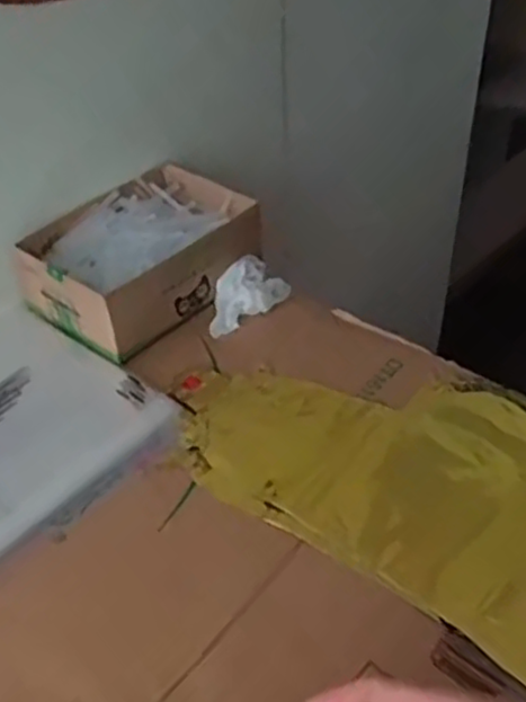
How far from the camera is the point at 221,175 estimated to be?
3.181 feet

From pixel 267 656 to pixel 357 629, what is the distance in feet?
0.18

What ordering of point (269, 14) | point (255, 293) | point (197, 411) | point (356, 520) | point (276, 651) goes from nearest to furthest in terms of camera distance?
point (276, 651)
point (356, 520)
point (197, 411)
point (255, 293)
point (269, 14)

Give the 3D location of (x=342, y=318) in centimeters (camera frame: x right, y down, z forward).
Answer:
(6.9, -2.9, 67.9)

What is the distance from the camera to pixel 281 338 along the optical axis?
656mm

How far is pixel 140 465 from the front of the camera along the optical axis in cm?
56.5

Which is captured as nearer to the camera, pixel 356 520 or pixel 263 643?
pixel 263 643

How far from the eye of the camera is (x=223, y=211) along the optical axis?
71.5 centimetres

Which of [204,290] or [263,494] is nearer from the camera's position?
[263,494]

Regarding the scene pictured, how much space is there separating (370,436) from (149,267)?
0.22 m

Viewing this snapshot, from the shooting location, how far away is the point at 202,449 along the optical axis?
0.57 m

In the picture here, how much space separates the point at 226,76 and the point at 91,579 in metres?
0.61

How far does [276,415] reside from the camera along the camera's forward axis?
1.927 feet

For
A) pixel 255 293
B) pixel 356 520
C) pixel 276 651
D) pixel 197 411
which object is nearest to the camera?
pixel 276 651

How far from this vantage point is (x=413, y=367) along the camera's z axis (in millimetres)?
624

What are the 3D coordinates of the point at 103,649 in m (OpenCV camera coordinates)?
(-0.093, 0.173, 0.467)

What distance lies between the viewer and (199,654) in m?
0.46

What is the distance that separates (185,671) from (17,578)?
0.13 meters

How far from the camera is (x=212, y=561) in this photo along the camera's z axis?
0.51 m

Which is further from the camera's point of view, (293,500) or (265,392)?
(265,392)

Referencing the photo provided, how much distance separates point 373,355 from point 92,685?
0.32 m

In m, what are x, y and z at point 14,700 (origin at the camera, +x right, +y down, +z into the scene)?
(-0.139, 0.194, 0.449)

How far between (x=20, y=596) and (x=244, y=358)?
0.817 ft
